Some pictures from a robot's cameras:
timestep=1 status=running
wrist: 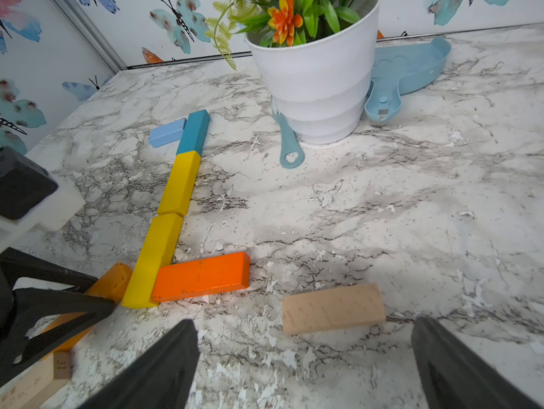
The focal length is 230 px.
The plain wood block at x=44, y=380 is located 25.3 cm from the end effector's fingertips.
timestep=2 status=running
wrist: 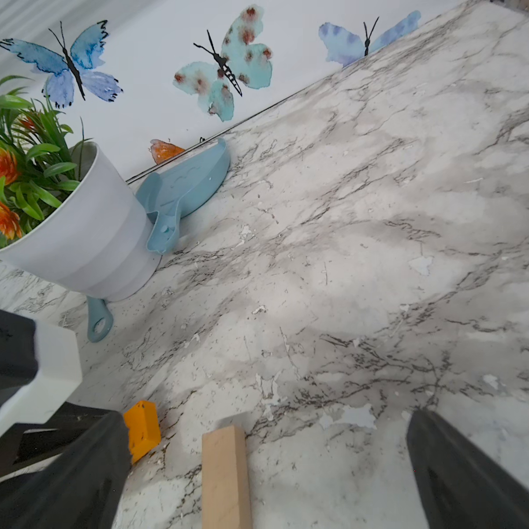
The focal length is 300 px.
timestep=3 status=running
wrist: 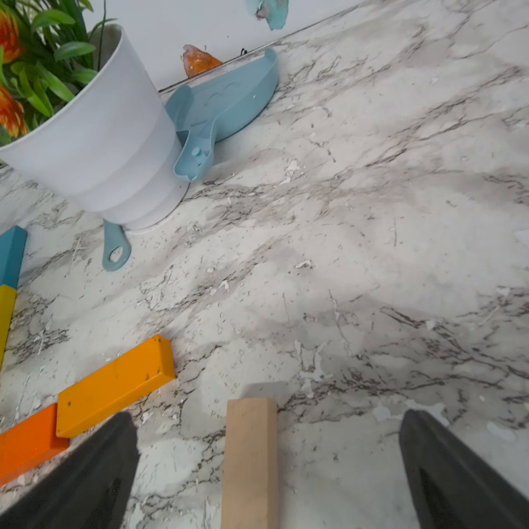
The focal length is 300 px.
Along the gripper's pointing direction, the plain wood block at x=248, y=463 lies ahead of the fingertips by 2.8 cm.
